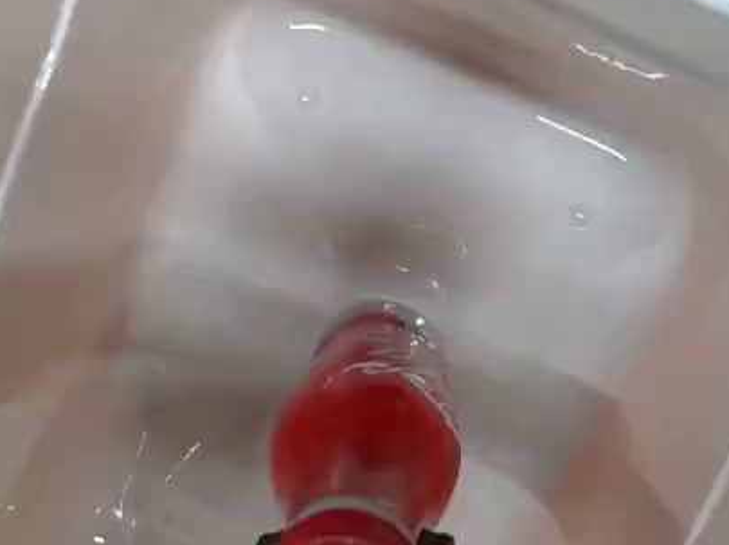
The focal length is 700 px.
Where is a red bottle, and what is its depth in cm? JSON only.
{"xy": [366, 443], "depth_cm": 17.1}
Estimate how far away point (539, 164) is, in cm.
25.9
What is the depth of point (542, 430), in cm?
28.8
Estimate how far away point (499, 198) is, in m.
0.264
